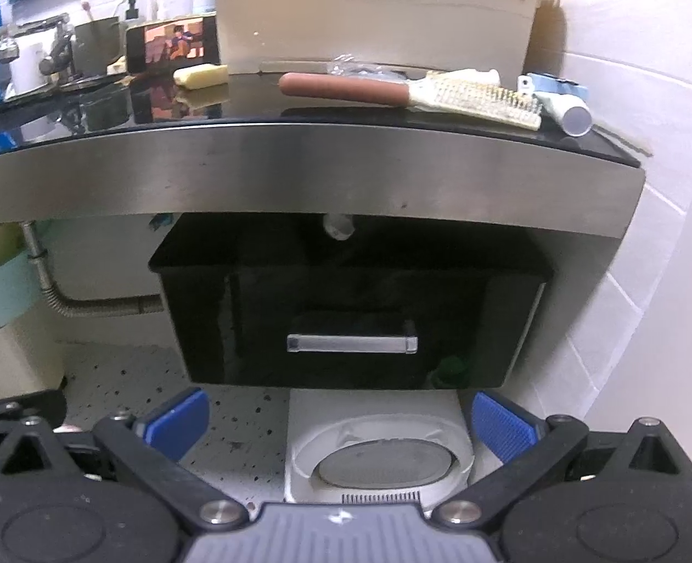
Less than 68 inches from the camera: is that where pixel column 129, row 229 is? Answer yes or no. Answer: yes
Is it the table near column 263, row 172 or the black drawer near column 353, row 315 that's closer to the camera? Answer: the table
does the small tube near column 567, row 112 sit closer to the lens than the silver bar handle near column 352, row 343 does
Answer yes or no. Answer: yes
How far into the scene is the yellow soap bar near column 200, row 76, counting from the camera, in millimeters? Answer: 361 millimeters
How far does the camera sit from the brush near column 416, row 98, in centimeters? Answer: 29.3 centimeters
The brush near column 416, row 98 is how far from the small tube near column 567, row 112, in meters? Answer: 0.133 meters
